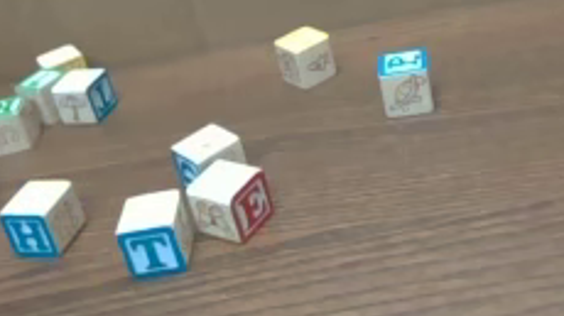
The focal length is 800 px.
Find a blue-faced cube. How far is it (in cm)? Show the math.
Pixel: (42, 214)
Edges: (7, 237), (78, 202)
Apparent size = sqrt((78 - 7)**2 + (237 - 202)**2) = 79 px
True size ~ 4.1 cm
Depth = focal length * true size / apparent size = 800 * 4.1 / 79 = 41.5 cm
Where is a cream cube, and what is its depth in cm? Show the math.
Pixel: (305, 55)
Edges: (296, 29), (314, 85)
Apparent size = sqrt((314 - 296)**2 + (85 - 29)**2) = 59 px
True size ~ 4.1 cm
Depth = focal length * true size / apparent size = 800 * 4.1 / 59 = 55.6 cm
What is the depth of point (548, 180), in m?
0.410
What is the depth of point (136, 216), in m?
0.402
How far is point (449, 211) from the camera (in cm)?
40.4
